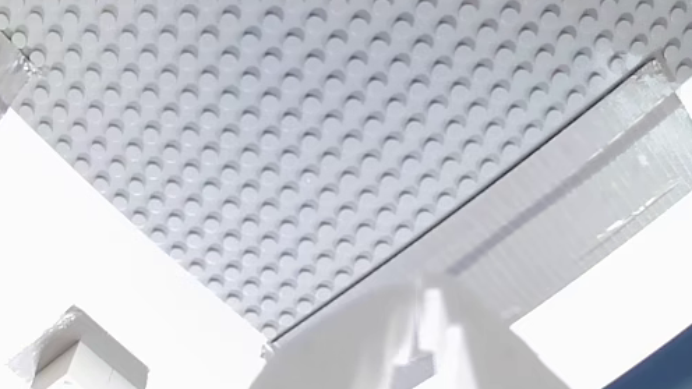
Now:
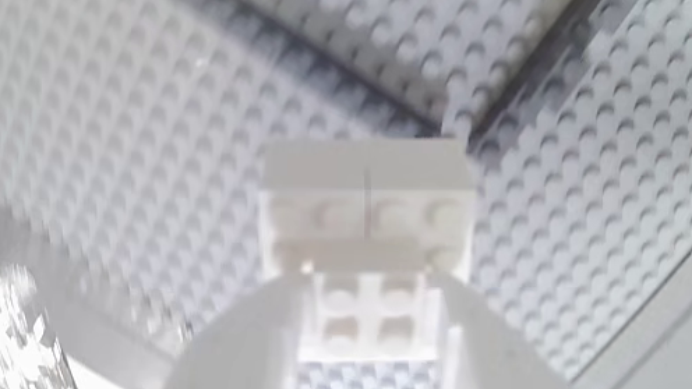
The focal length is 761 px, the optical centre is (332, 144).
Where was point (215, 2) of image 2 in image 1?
out of view
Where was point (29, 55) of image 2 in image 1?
out of view
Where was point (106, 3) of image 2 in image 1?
out of view
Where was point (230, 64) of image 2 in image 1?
out of view
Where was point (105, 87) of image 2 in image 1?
out of view
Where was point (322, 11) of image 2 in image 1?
out of view
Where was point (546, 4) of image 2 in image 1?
out of view
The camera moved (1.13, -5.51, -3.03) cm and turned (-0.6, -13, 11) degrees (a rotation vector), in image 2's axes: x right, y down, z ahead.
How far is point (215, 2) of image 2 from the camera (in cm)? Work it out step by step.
Match in image 1: out of view, so can't triangulate
Depth ≈ 14.8 cm
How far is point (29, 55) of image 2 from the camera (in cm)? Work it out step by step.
Match in image 1: out of view, so can't triangulate
Depth ≈ 16.9 cm
